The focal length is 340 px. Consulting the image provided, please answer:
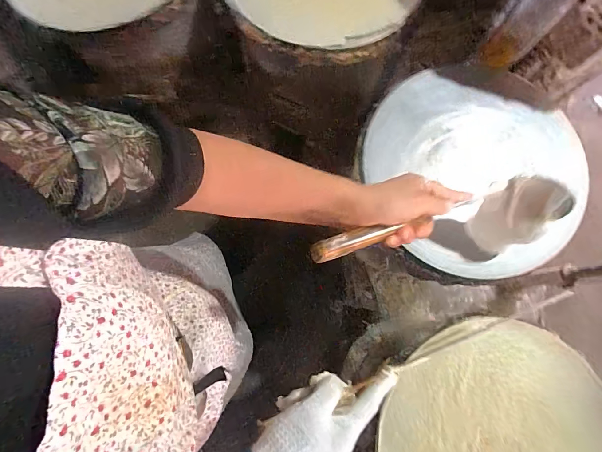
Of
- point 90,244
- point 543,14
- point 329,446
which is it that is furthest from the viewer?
point 543,14

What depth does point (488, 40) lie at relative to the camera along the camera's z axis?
74.5 cm

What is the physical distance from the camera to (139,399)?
0.880 feet

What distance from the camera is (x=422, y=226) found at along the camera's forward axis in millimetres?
399

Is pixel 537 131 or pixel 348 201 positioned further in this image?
pixel 537 131

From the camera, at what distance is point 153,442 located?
26.9cm

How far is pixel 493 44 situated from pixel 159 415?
91.1cm

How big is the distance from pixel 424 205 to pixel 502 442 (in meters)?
0.392

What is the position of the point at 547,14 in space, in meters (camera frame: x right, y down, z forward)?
(0.480, -0.411, 0.657)

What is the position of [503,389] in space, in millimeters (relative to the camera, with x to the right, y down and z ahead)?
(307, 247, 511)

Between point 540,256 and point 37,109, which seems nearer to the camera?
point 37,109

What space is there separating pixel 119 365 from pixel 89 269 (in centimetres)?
7.6

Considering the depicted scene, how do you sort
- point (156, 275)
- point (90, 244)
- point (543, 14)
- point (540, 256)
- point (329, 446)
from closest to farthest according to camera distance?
point (90, 244) < point (329, 446) < point (156, 275) < point (540, 256) < point (543, 14)

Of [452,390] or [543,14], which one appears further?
[543,14]

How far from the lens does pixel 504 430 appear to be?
1.633ft

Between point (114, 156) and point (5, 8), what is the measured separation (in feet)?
2.213

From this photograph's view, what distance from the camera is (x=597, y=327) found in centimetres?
210.9

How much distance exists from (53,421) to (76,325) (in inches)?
2.17

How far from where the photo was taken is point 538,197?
447mm

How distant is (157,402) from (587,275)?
1.104 m

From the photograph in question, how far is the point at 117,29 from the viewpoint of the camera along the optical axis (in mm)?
658

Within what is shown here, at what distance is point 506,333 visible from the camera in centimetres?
53.7

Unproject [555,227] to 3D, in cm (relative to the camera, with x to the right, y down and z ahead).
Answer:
(42.5, 0.3, 56.4)
